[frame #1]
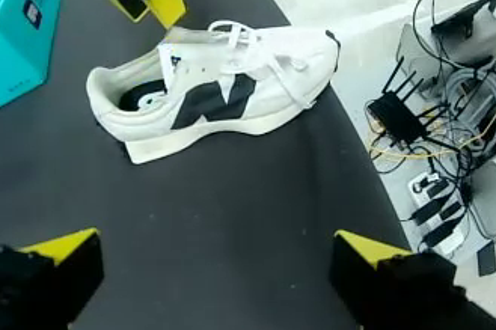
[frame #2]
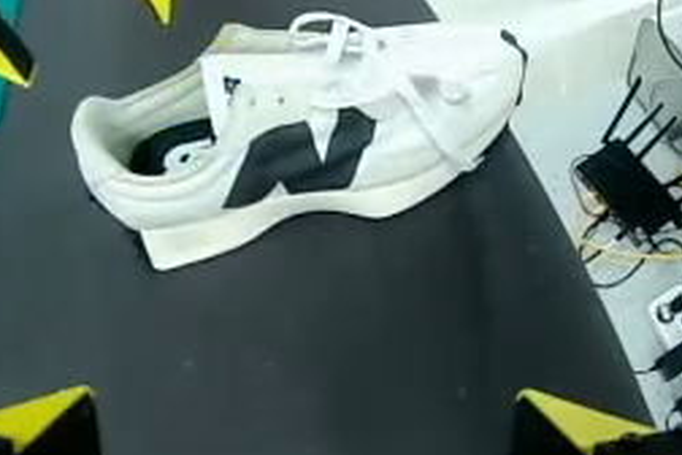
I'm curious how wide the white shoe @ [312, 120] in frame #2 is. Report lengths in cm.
about 11.6 centimetres
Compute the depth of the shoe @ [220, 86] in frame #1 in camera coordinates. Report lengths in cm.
about 32.2 centimetres
